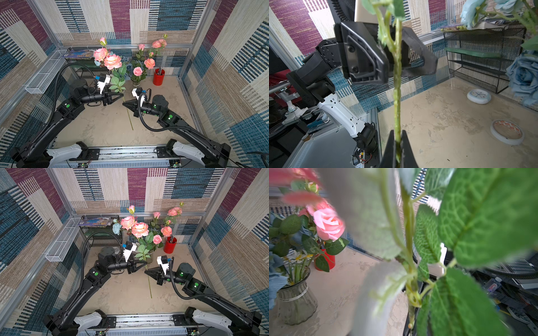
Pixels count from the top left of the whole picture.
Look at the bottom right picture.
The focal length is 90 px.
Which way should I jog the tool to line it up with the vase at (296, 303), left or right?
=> For the vase at (296, 303), it's left.
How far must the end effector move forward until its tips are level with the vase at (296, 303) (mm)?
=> Close to 147 mm.
